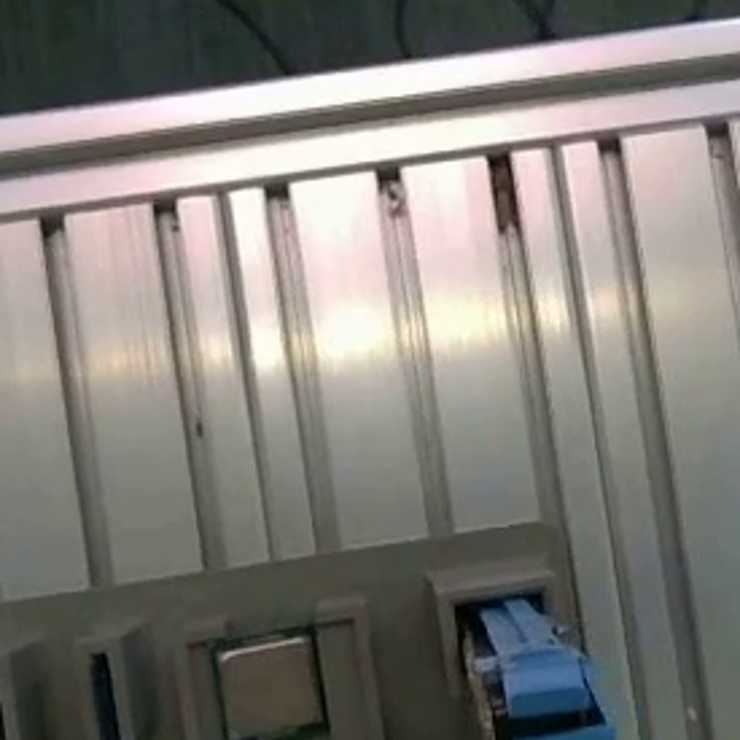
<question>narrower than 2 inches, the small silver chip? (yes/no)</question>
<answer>Yes.</answer>
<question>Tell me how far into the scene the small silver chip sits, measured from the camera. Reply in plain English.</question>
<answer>The camera sees the small silver chip at a depth of 14.0 inches.</answer>
